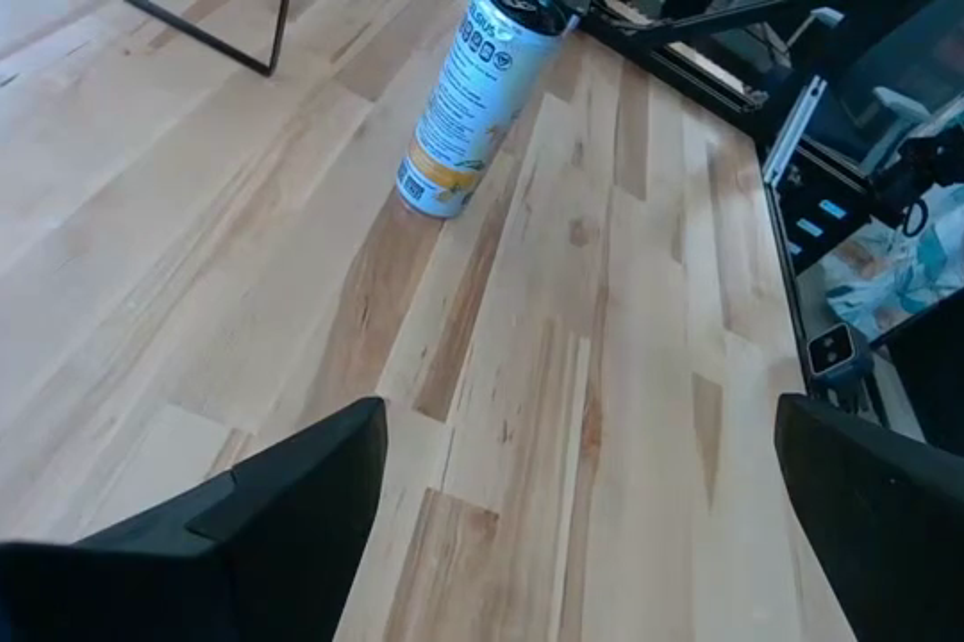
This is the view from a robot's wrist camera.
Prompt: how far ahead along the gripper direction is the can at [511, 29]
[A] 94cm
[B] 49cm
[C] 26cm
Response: C

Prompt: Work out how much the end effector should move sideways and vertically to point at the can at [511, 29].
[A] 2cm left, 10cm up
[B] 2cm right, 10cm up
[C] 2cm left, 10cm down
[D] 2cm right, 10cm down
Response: A

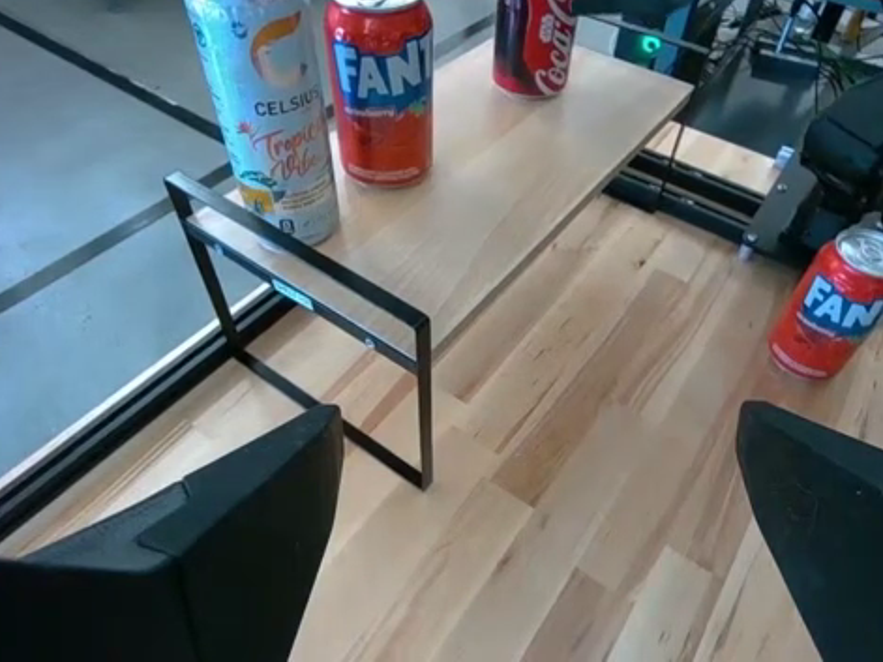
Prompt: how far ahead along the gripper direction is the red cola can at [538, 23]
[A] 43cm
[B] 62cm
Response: A

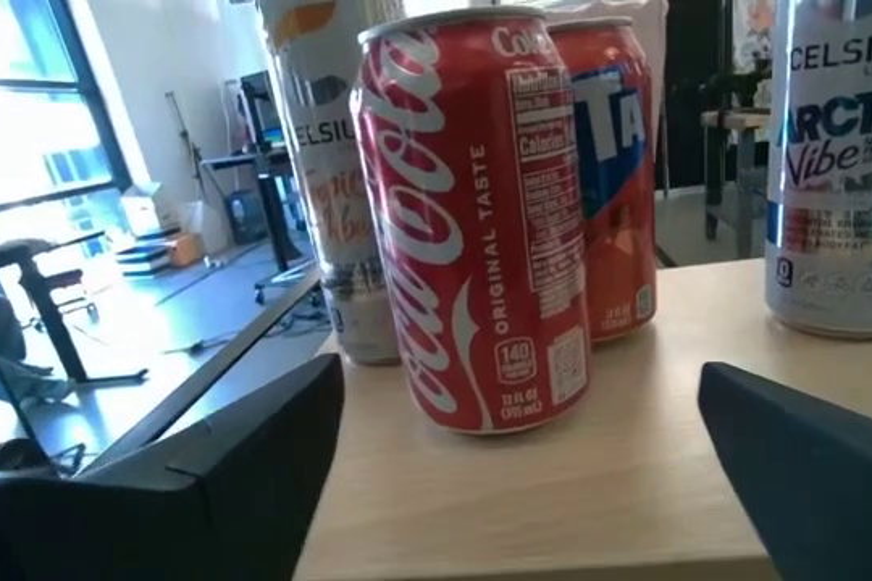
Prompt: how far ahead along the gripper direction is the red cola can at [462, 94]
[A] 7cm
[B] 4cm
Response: B

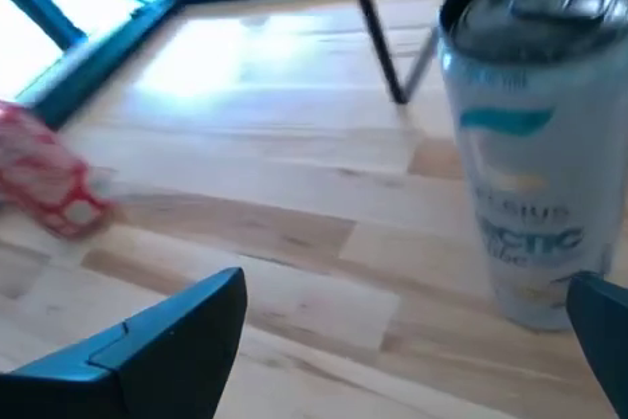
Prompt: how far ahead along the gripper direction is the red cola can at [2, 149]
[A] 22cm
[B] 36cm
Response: A

